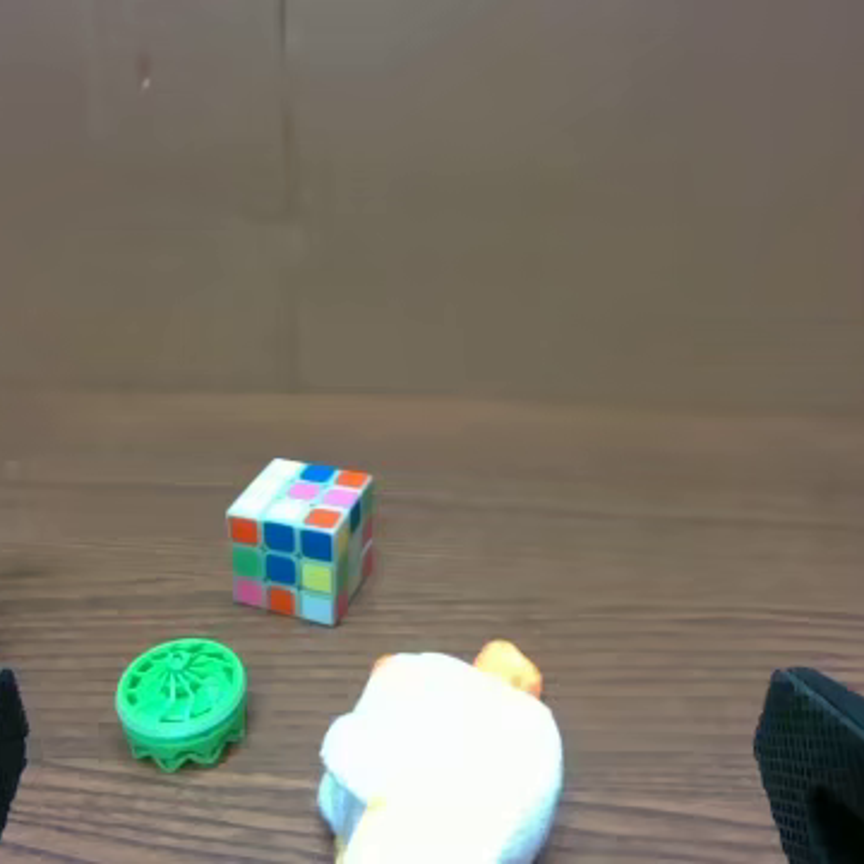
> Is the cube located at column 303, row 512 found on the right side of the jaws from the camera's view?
nope
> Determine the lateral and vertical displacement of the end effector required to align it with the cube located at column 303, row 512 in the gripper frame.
left 0.04 metres, down 0.12 metres
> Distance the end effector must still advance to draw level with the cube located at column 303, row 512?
0.25 metres
